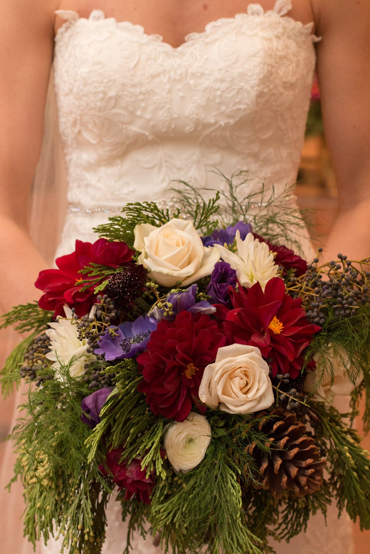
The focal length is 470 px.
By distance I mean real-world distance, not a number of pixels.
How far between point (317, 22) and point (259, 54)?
8.8 inches

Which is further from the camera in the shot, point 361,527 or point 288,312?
point 361,527

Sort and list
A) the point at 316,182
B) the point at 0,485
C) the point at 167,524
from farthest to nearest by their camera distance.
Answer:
the point at 316,182 → the point at 0,485 → the point at 167,524

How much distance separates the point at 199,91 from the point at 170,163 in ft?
0.54

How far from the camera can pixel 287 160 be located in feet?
3.69

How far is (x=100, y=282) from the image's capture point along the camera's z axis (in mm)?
633

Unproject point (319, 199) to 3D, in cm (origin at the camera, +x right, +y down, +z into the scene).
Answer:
(100, -57, 347)

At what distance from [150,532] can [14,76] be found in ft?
3.07

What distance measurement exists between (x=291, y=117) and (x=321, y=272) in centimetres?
58

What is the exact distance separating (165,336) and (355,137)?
768 millimetres

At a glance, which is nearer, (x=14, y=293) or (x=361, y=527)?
(x=361, y=527)

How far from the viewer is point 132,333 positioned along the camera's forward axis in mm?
605

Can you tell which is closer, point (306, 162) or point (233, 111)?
point (233, 111)

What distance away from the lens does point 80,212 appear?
111cm

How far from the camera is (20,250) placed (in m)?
0.95

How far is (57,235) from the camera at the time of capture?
1.26 meters

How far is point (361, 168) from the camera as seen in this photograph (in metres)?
1.09

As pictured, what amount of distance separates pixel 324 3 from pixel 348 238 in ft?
1.79

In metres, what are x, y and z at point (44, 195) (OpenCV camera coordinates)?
(-0.38, -0.22, 1.25)

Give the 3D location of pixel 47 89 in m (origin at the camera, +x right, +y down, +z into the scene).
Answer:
(-0.32, -0.43, 1.07)

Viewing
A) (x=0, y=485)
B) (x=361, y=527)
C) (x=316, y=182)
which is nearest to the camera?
(x=361, y=527)

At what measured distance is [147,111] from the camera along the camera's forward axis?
3.33 feet

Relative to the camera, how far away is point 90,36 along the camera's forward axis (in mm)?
1013
